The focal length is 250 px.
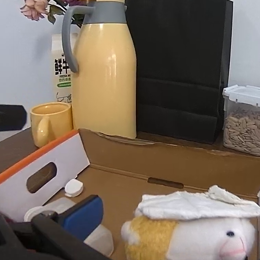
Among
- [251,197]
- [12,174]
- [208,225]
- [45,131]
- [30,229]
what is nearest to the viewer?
[30,229]

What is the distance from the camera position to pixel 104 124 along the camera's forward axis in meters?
0.509

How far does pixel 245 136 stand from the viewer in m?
0.483

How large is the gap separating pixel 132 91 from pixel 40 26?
576mm

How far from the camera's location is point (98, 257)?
6.4 cm

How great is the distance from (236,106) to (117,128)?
0.246 metres

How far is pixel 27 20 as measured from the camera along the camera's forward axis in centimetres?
88.7

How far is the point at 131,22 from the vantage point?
574 mm

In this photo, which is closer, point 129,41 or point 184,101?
point 129,41

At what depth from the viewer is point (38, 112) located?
0.566 meters

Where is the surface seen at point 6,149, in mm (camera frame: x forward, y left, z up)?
(535, 286, -41)

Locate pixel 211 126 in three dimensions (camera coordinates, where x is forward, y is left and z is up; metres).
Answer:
(0.531, -0.176, 0.008)

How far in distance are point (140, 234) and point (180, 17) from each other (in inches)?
18.07

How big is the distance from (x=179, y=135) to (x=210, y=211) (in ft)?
1.245

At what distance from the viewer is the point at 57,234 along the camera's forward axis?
0.252ft

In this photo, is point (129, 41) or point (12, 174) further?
point (129, 41)

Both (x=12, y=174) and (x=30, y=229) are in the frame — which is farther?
(x=12, y=174)

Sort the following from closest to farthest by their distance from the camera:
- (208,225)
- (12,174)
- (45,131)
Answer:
(208,225) → (12,174) → (45,131)

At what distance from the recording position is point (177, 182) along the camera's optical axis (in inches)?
15.45

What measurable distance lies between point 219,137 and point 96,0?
1.334 ft

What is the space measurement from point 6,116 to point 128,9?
0.496 metres

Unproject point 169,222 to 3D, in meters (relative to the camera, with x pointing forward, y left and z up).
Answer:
(0.208, -0.032, -0.080)

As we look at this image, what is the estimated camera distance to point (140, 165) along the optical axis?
0.412m
